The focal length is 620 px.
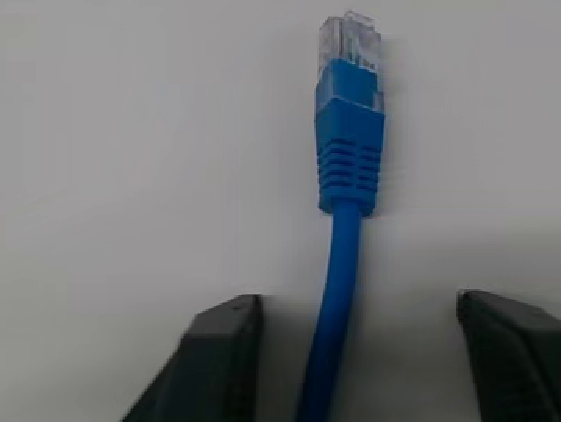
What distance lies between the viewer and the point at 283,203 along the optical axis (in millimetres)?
112

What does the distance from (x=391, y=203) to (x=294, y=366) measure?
3.4cm

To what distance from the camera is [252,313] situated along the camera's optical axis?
0.08 m

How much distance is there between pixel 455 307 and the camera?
10.1cm

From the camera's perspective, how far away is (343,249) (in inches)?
3.94

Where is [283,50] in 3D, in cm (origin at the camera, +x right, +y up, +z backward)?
(0.1, 3.2, -12.5)

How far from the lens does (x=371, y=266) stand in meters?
0.10

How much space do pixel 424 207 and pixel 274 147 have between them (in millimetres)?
30

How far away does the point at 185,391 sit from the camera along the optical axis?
0.223ft

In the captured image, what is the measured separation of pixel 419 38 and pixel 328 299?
5.9cm

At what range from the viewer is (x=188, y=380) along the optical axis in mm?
69

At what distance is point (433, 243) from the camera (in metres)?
0.11

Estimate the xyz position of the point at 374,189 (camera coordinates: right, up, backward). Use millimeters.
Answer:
(15, 3, -101)

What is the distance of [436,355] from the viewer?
98mm

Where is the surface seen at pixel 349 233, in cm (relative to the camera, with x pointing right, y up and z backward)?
(1.1, -0.4, -10.0)
